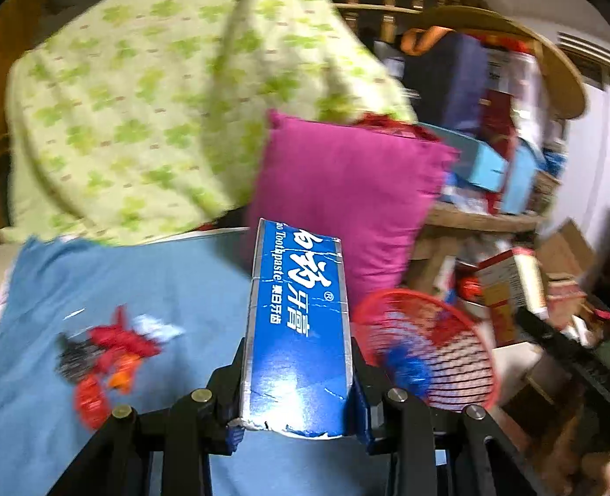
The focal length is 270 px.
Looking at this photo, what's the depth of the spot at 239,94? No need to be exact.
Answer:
71 centimeters
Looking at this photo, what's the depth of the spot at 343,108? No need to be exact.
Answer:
60 centimeters
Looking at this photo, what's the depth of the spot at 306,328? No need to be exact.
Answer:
9 centimeters
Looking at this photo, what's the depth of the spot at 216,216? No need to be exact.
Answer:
91 centimeters
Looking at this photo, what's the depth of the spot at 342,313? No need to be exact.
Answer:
10 centimeters
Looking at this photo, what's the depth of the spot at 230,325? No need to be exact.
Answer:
45 centimeters
